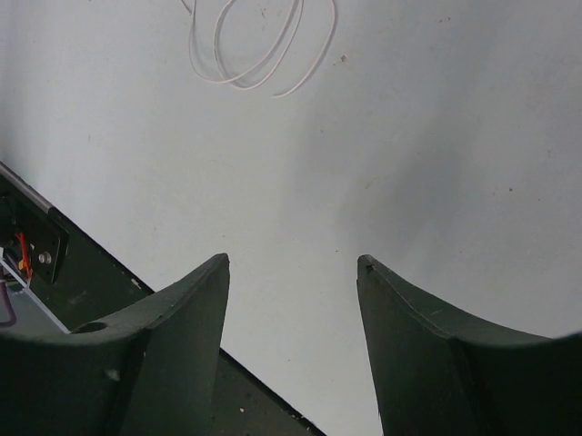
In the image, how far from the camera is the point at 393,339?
0.094 m

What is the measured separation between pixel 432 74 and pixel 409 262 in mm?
112

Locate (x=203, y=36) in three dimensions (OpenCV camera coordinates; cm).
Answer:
(-7.0, -14.1, 27.1)

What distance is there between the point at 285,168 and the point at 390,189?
0.075m

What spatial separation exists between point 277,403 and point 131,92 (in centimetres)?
29.5

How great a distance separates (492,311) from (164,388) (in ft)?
0.632

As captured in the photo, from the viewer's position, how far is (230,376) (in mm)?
303

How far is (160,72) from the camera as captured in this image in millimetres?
295

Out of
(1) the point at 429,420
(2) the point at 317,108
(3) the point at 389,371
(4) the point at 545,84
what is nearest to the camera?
(1) the point at 429,420

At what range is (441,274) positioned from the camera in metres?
0.215

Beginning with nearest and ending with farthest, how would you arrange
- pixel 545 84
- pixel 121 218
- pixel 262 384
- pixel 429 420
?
pixel 429 420 → pixel 545 84 → pixel 262 384 → pixel 121 218

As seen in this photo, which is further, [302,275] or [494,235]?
[302,275]

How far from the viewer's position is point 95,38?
12.83 inches

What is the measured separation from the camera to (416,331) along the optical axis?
0.076 m

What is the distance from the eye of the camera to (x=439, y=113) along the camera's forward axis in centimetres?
20.3

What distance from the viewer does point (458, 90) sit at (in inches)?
7.75

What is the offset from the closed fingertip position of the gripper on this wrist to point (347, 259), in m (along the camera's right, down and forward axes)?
(0.037, 0.010, 0.092)

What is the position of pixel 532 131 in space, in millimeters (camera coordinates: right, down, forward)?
(124, -47, 184)

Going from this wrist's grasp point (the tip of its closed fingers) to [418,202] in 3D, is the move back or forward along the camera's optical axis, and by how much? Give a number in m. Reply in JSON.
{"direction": "forward", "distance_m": 0.065}

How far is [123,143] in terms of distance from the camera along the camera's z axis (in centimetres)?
32.8

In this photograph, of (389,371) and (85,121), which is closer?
(389,371)

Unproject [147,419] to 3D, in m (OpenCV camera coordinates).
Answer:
(-0.030, 0.040, 0.071)

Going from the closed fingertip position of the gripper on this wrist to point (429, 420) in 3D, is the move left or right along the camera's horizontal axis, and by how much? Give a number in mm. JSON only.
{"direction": "right", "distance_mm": 29}

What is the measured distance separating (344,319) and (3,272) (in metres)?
0.474

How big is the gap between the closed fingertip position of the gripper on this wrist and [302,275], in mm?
113

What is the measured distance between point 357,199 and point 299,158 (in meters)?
0.050

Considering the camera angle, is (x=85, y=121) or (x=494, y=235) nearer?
(x=494, y=235)
